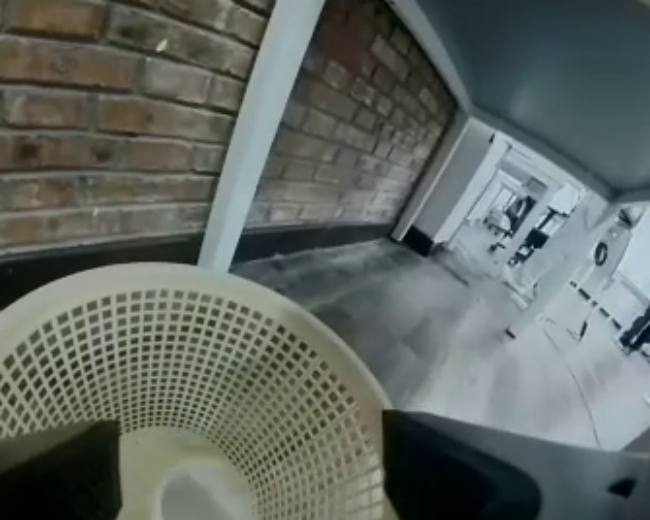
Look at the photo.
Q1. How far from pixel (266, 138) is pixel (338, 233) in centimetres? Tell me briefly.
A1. roughly 60.5 cm

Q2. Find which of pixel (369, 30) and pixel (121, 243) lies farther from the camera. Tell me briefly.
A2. Pixel (369, 30), I'd say.

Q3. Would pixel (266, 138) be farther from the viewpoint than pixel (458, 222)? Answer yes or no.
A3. no

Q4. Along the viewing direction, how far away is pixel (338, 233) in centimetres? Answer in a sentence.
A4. It's about 105.2 cm away.

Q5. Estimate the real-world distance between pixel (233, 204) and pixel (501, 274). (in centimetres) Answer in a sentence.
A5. That's roughly 226.4 cm.

